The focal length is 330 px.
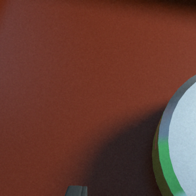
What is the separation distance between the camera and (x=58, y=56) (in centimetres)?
20.3

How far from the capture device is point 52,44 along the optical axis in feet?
0.676

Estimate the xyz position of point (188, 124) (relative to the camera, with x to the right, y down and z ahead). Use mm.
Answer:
(41, 12, 148)

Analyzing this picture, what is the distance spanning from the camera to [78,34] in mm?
208

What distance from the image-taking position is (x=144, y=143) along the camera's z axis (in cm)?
18.1

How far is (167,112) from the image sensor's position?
0.153 m

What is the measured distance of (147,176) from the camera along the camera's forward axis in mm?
175

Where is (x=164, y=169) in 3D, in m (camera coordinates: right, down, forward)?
(0.029, 0.031, 0.144)

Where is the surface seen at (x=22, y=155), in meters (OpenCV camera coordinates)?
(-0.040, 0.031, 0.182)

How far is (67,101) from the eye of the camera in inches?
7.57

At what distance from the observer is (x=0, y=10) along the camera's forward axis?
8.54 inches

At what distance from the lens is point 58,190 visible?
175 millimetres
